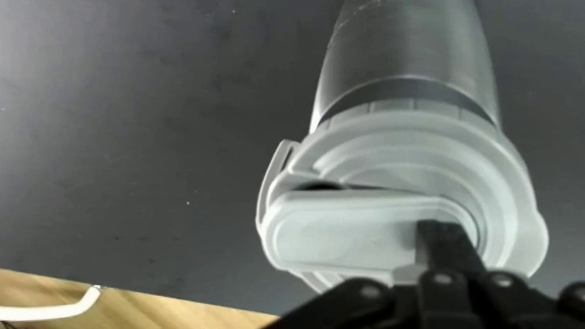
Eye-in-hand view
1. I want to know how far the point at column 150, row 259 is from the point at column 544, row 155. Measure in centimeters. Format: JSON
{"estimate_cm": 38.7}
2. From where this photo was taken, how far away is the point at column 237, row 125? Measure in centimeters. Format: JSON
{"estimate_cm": 44.4}
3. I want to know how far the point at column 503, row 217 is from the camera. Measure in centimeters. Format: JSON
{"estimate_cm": 16.2}
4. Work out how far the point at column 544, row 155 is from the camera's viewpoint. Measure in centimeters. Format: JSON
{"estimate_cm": 40.8}
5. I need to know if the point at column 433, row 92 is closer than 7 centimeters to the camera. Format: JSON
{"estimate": false}
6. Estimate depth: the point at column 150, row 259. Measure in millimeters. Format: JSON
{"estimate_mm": 542}
